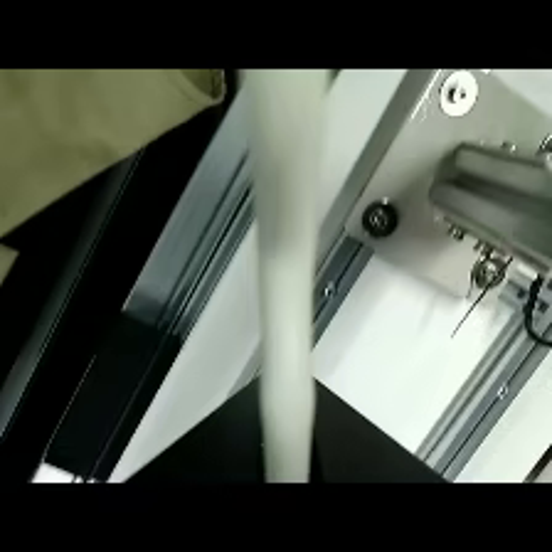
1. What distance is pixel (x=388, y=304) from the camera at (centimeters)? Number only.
35.2
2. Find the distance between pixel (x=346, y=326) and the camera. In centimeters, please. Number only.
35.5
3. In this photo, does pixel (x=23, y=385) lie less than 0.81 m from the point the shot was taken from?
yes
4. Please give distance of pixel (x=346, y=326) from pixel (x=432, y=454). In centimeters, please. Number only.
11.4
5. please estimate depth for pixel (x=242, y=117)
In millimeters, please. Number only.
320
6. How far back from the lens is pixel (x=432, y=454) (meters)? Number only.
0.392
